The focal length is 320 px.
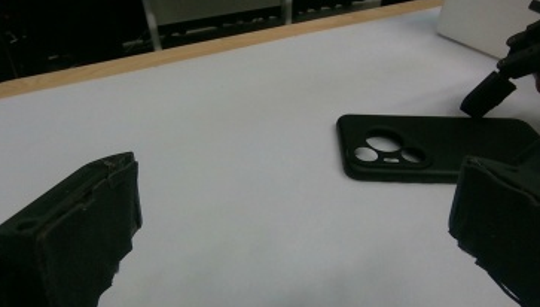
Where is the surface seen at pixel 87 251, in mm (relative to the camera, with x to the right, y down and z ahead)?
(-39, 21, 67)

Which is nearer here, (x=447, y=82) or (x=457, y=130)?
(x=457, y=130)

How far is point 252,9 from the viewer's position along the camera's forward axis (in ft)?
5.83

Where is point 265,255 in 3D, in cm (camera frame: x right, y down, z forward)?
(-0.3, 6.1, 19.3)

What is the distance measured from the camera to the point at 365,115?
0.946ft

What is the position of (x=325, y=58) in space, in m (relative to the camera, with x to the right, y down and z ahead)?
(0.068, -0.117, 0.403)

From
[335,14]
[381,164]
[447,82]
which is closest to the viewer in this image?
[381,164]

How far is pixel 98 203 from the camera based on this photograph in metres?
0.07

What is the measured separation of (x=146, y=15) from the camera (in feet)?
5.00

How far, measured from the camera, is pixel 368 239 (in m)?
0.20

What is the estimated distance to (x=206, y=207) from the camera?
0.22 meters

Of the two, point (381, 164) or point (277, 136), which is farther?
point (277, 136)

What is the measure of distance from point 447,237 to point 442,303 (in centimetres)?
4.6

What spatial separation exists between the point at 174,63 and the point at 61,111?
140mm

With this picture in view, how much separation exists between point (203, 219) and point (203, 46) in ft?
1.13

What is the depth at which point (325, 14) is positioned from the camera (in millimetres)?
2408

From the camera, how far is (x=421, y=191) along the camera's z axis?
0.23 metres

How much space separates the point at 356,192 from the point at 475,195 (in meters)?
0.15

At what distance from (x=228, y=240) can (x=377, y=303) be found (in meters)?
0.09

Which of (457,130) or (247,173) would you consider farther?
(457,130)

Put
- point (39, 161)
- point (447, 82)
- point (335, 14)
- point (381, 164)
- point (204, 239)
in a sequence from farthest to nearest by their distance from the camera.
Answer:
point (335, 14) → point (447, 82) → point (39, 161) → point (381, 164) → point (204, 239)

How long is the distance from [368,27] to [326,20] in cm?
10.5

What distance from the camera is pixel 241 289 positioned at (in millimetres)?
177
